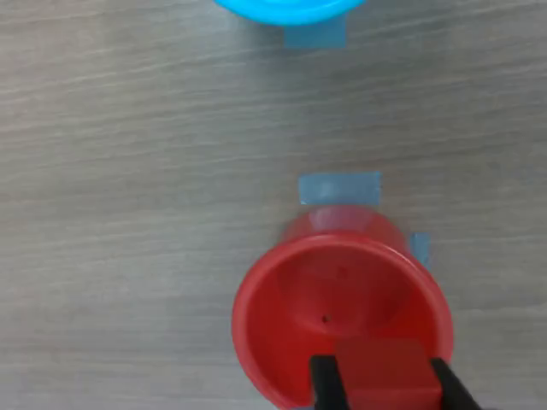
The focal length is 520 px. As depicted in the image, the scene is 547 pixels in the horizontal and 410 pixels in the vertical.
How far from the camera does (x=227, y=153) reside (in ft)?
0.947

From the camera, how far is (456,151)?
270mm

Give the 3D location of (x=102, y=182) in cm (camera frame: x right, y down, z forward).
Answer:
(-9.9, -1.4, 30.5)

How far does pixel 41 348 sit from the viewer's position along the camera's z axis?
346mm

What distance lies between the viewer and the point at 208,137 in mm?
288

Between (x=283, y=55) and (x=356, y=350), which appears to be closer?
(x=356, y=350)

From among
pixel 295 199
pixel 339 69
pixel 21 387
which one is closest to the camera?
pixel 339 69

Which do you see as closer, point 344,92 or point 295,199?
point 344,92

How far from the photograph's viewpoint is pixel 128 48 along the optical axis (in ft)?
0.920

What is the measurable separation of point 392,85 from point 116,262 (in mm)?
190

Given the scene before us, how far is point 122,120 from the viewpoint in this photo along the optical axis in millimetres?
293

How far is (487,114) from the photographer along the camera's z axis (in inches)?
10.32

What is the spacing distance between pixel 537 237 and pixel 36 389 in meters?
0.326

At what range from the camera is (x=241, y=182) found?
0.292 metres

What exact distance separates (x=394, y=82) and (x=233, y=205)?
0.109 metres

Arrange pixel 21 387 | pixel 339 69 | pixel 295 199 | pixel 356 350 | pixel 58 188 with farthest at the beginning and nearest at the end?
1. pixel 21 387
2. pixel 58 188
3. pixel 295 199
4. pixel 339 69
5. pixel 356 350

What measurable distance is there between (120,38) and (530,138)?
216mm

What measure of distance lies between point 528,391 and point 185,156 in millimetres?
237

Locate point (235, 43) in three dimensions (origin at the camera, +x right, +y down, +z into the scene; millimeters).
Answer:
(-19, -85, 271)

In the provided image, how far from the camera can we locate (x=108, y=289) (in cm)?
32.6

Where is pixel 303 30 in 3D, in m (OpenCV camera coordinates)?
(0.016, -0.089, 0.264)

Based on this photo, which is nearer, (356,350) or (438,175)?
(356,350)
